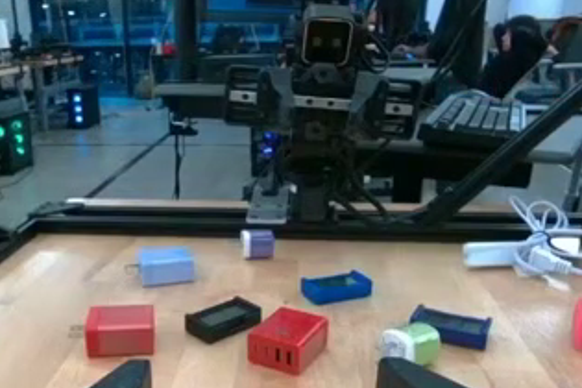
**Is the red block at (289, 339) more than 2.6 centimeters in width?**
yes

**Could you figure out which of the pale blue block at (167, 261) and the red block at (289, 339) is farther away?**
the pale blue block

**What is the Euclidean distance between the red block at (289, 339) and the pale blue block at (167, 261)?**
20.9 centimeters

